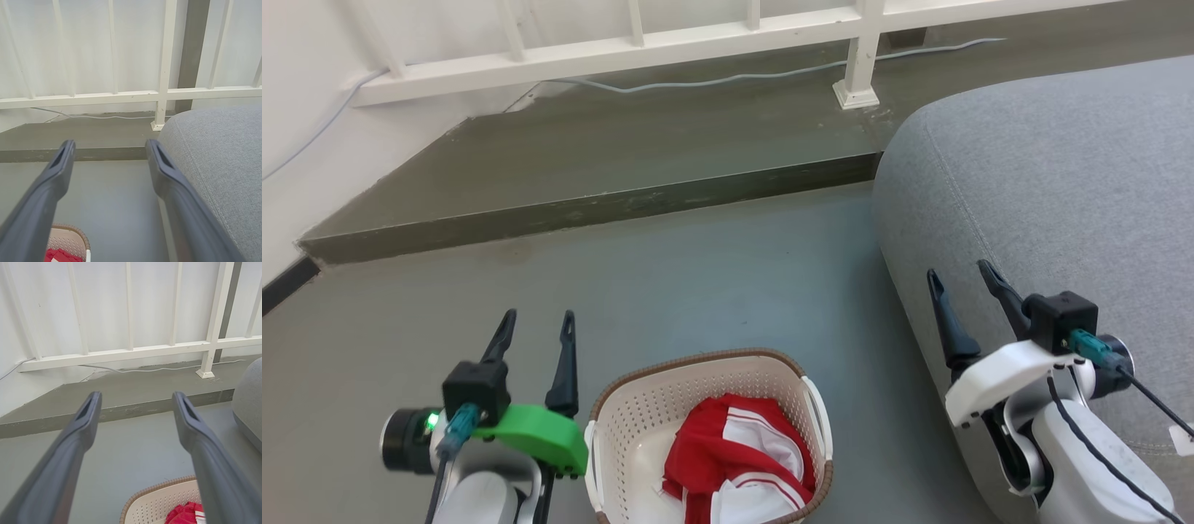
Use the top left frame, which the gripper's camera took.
Relative to the camera, the point at column 158, row 100 sits at a depth of 32.1 in.
From the point at column 62, row 175 to the basket at column 69, row 238 it is 17.2 in.
A straight line from the point at column 90, row 90 to the point at column 120, row 55 would be 10.0 in long.
